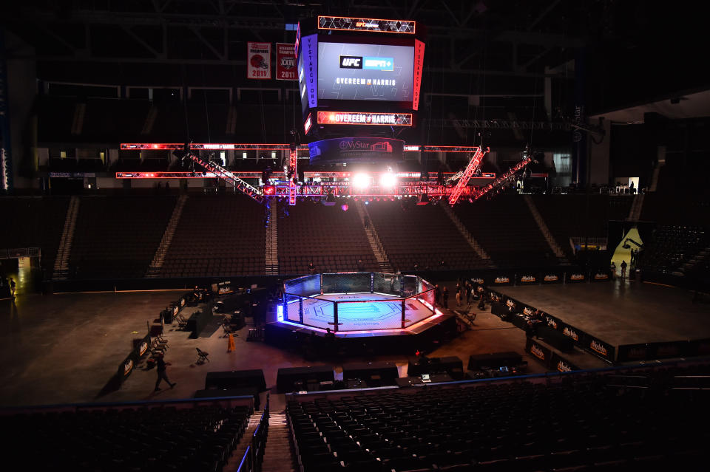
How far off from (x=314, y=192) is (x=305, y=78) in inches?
326

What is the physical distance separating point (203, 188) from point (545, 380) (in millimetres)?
31983

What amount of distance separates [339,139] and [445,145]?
23139 mm

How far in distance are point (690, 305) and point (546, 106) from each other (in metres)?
25.4

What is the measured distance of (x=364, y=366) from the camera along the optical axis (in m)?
14.1

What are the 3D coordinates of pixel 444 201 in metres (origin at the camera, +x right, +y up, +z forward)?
(8.02, 3.13, 37.38)

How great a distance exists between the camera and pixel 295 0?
24.4 metres

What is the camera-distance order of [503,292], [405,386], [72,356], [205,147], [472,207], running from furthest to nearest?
[472,207], [205,147], [503,292], [72,356], [405,386]

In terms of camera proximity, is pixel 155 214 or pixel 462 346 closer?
pixel 462 346

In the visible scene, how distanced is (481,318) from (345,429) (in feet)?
47.9

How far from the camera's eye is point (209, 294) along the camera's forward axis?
2359 centimetres

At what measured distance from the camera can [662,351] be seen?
50.1 feet

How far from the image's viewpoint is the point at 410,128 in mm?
13766

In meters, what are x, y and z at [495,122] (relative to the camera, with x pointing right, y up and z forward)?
(12.07, 9.81, 35.75)

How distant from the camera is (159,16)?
23.7m

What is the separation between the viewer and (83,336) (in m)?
18.0

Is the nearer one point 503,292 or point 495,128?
point 503,292

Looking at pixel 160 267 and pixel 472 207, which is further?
pixel 472 207

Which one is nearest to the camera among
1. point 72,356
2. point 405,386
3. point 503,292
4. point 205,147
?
point 405,386

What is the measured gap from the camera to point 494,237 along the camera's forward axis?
3319 centimetres

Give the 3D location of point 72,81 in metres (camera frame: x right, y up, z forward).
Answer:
(-24.97, 13.68, 36.75)

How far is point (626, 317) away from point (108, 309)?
86.7 ft

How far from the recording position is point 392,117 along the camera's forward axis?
522 inches
